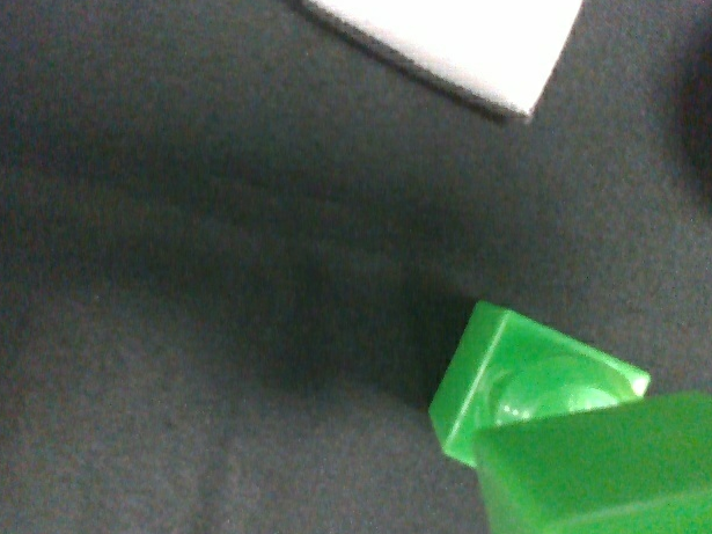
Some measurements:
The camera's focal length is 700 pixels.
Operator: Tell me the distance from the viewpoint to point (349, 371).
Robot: 0.176 meters.
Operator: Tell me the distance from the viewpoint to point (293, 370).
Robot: 0.176 meters.
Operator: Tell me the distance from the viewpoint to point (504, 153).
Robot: 0.175 meters.
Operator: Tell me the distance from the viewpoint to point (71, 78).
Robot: 0.176 meters.
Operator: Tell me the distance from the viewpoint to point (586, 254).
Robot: 0.175 meters.
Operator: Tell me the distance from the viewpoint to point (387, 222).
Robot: 0.176 meters.
